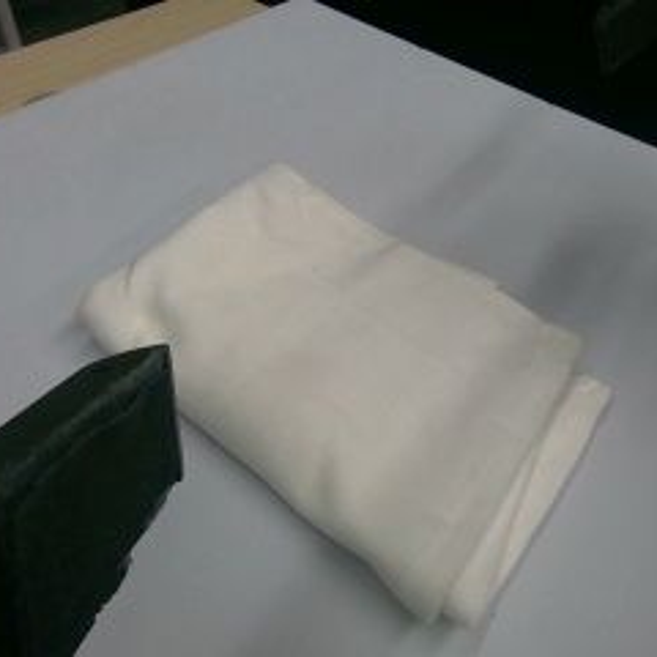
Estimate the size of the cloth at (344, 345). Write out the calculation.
True size: about 20.2 cm
Edges: (194, 216), (542, 516)
Size in pixels = sqrt((542 - 194)^2 + (516 - 216)^2) = 459 px
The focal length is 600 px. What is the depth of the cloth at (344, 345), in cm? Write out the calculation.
Depth = focal length * true size / size in pixels = 600 * 20.2 / 459 = 26.4 cm
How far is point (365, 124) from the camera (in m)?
0.417
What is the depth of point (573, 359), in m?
0.269
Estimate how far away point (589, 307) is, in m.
0.335
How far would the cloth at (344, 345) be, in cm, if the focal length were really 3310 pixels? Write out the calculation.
Depth = focal length * true size / size in pixels = 3310 * 20.2 / 459 = 145.7 cm
